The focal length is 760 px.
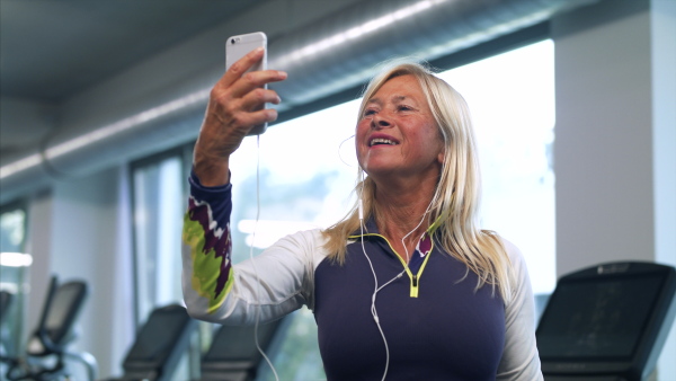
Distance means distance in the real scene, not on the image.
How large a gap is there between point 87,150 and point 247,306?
5.42 m

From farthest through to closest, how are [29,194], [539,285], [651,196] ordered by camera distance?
[29,194] > [539,285] > [651,196]

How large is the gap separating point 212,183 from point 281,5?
4320 mm

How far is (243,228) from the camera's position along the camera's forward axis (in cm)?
614

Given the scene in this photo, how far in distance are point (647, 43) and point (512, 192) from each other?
1.19 meters

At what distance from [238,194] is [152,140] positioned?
3.10 feet

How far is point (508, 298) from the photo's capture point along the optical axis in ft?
4.40

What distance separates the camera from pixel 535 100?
13.6ft

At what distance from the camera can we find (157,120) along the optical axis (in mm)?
5367

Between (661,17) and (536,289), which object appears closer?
(661,17)

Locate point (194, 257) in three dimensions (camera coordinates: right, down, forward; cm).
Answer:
(-21, 10, 110)

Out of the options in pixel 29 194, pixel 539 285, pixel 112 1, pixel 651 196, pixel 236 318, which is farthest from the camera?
pixel 29 194

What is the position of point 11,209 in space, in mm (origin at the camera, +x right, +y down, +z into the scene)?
(-3894, 222, 9133)

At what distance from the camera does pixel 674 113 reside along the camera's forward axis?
134 inches

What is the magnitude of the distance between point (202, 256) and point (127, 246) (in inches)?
272

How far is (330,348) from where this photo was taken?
1.26m

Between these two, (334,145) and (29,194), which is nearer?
(334,145)

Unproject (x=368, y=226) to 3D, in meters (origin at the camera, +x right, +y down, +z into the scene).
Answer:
(0.06, 0.07, 1.43)

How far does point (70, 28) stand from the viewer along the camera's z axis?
569 cm

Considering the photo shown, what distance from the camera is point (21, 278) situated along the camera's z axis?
29.1 ft

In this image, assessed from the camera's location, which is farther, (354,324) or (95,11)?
(95,11)

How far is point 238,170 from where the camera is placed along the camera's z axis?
19.9ft

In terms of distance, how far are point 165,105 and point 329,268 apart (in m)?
4.17
